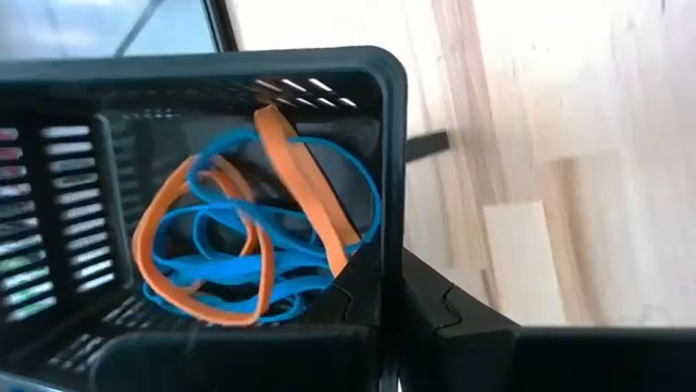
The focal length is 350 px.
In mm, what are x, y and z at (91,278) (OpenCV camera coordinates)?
(-133, 41, 179)

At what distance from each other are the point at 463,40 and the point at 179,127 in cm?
19.0

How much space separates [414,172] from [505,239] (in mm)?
87

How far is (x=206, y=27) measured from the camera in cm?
40.4

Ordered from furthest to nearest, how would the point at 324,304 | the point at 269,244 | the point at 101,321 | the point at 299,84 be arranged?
the point at 101,321 → the point at 269,244 → the point at 299,84 → the point at 324,304

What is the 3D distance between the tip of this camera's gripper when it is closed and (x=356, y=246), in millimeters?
21

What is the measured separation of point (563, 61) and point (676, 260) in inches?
5.02

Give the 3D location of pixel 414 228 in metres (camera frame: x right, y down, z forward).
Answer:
(0.056, 0.025, 0.309)

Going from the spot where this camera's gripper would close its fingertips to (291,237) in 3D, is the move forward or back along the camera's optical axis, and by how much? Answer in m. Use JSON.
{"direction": "forward", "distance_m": 0.041}

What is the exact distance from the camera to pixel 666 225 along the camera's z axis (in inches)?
7.52

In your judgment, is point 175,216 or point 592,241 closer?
point 175,216

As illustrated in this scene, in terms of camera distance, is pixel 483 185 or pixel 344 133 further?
pixel 483 185

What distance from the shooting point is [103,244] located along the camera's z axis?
0.609 feet

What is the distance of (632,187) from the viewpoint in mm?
197

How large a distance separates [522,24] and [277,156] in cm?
18.1

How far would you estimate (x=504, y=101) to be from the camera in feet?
0.763

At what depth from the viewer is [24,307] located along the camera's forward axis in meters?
0.154

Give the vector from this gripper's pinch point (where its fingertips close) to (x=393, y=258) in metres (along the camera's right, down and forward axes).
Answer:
(-0.001, -0.006, -0.030)

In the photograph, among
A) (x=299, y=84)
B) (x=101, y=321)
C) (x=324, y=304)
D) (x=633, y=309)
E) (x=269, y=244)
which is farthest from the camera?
(x=633, y=309)

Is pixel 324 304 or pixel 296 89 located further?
pixel 296 89

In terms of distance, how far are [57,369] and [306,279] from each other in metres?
0.107

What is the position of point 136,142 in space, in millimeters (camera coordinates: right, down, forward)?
(-113, -30, 183)

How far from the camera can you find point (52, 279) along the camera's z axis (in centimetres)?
16.4

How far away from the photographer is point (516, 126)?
23.1cm

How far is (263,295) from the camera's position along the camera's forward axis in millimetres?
146

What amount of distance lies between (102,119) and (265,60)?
154mm

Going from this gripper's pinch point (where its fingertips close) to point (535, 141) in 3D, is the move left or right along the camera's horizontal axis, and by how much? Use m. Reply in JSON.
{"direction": "right", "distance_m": 0.109}
